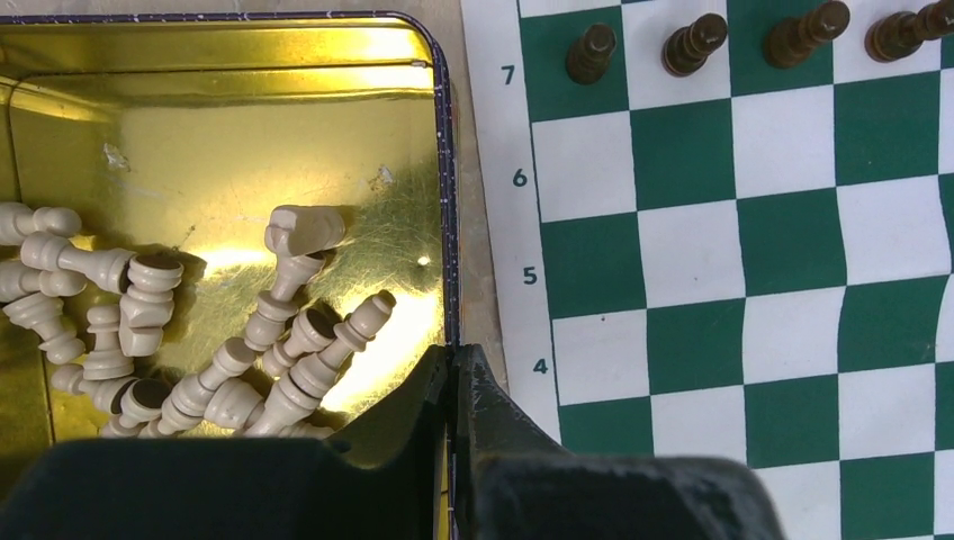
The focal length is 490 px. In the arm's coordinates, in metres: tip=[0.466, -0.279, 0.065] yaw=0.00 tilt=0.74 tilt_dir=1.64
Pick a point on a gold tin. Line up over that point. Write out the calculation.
Gold tin: pixel (190, 120)
Going straight down, the gripper lands at: (470, 327)
Gap right in the image ≈ -0.102 m
Gap up in the image ≈ 0.078 m
Image right, in the arm's axes = (cos(yaw), sin(yaw)) = (cos(0.00), sin(0.00)) = (1.000, 0.000)
Image up, in the arm's axes = (-sin(yaw), cos(yaw)) = (0.000, 1.000)
Move = gap right * image right + gap up * image up = -0.102 * (1.000, 0.000) + 0.078 * (0.000, 1.000) = (-0.102, 0.078) m
Goal = tip + move = (0.466, -0.279) + (-0.102, 0.078) = (0.364, -0.201) m
Distance to move = sqrt((-0.102)^2 + 0.078^2) = 0.128 m
Lined up before the move (within 0.02 m)? 0.128 >= 0.02, so no
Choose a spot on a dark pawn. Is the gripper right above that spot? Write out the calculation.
Dark pawn: pixel (696, 39)
Going straight down, the gripper lands at: (470, 327)
Gap right in the image ≈ 0.073 m
Gap up in the image ≈ 0.100 m
Image right, in the arm's axes = (cos(yaw), sin(yaw)) = (cos(0.00), sin(0.00)) = (1.000, 0.000)
Image up, in the arm's axes = (-sin(yaw), cos(yaw)) = (0.000, 1.000)
Move = gap right * image right + gap up * image up = 0.073 * (1.000, 0.000) + 0.100 * (0.000, 1.000) = (0.073, 0.100) m
Goal = tip + move = (0.466, -0.279) + (0.073, 0.100) = (0.539, -0.179) m
Distance to move = sqrt(0.073^2 + 0.100^2) = 0.124 m
Lined up (within 0.02 m)? 0.124 >= 0.02, so no
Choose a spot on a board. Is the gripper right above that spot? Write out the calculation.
Board: pixel (720, 203)
Going straight down, the gripper lands at: (470, 327)
Gap right in the image ≈ 0.094 m
Gap up in the image ≈ 0.050 m
Image right, in the arm's axes = (cos(yaw), sin(yaw)) = (cos(0.00), sin(0.00)) = (1.000, 0.000)
Image up, in the arm's axes = (-sin(yaw), cos(yaw)) = (0.000, 1.000)
Move = gap right * image right + gap up * image up = 0.094 * (1.000, 0.000) + 0.050 * (0.000, 1.000) = (0.094, 0.050) m
Goal = tip + move = (0.466, -0.279) + (0.094, 0.050) = (0.560, -0.229) m
Distance to move = sqrt(0.094^2 + 0.050^2) = 0.106 m
Lined up (within 0.02 m)? 0.106 >= 0.02, so no
